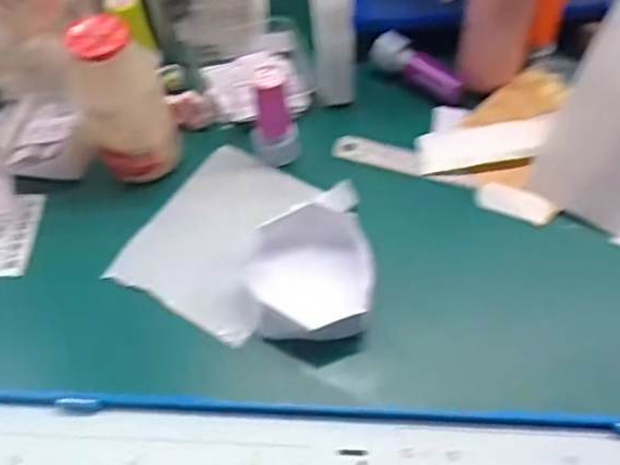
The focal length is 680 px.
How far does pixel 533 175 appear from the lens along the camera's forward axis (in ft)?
1.194

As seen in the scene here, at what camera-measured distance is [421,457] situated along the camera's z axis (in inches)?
11.56

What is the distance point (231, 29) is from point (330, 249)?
19.5 centimetres

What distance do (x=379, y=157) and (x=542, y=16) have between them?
0.126 m

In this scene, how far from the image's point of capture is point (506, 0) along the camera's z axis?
1.163ft

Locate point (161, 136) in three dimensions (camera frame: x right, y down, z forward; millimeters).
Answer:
(-79, -51, 368)

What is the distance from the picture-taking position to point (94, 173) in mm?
395

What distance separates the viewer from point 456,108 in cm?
39.9

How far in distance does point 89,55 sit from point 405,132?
179mm

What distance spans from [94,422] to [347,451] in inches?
4.45

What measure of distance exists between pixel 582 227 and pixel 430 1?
0.167m

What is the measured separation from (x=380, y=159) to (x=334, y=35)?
0.243 ft

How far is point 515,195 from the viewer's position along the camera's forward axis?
366mm

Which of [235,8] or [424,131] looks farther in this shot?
[235,8]

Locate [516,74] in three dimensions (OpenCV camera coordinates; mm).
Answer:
(124, -95, 399)

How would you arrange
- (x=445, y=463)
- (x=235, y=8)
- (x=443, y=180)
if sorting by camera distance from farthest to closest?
1. (x=235, y=8)
2. (x=443, y=180)
3. (x=445, y=463)

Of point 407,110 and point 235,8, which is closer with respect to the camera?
point 407,110

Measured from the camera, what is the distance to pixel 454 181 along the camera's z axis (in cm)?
38.0

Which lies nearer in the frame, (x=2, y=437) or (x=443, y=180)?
(x=2, y=437)

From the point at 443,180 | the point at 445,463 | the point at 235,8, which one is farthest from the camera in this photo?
the point at 235,8

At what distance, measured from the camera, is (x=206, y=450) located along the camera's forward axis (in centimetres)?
29.7

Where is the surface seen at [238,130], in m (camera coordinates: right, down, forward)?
(-0.042, -0.061, 0.407)

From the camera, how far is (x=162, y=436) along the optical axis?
11.86 inches
